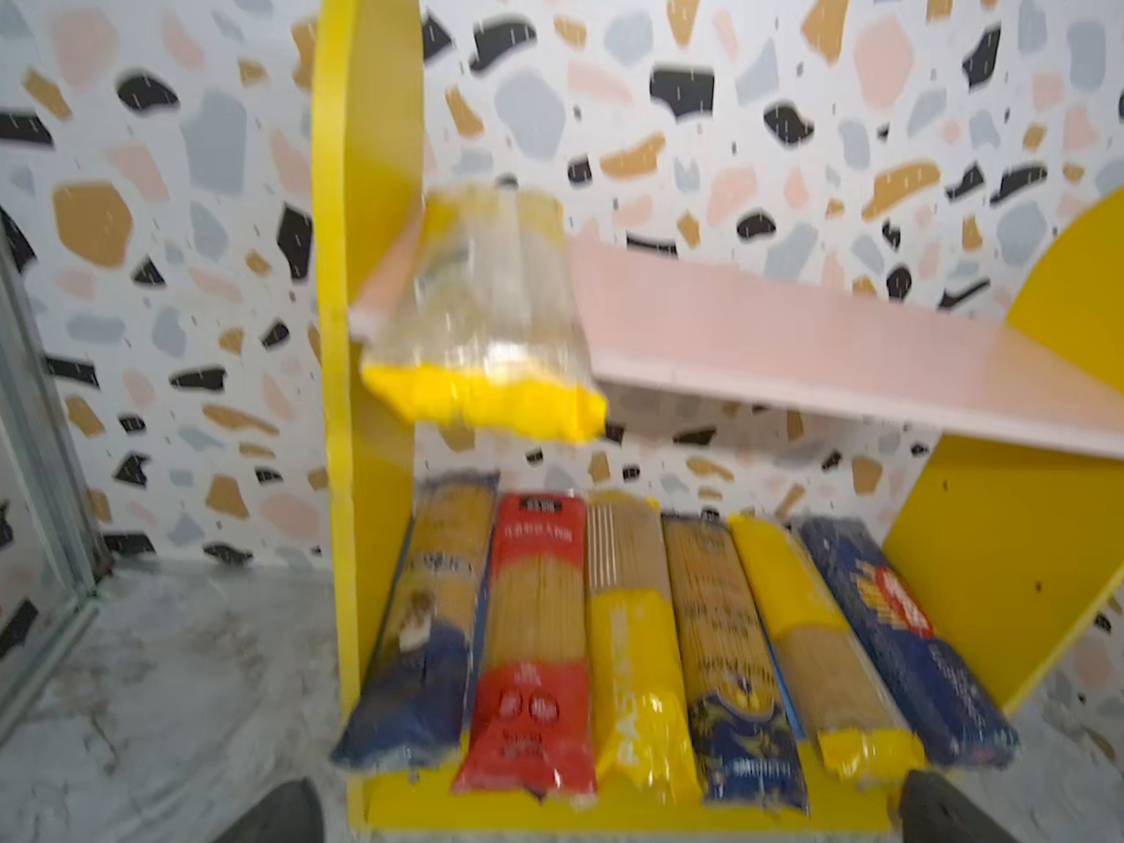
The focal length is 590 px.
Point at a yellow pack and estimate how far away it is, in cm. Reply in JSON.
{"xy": [641, 735], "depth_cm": 38.8}
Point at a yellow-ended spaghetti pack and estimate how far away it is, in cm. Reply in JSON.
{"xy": [477, 357], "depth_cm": 18.8}
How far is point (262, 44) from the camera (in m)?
0.436
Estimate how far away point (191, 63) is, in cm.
43.4
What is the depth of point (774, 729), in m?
0.419
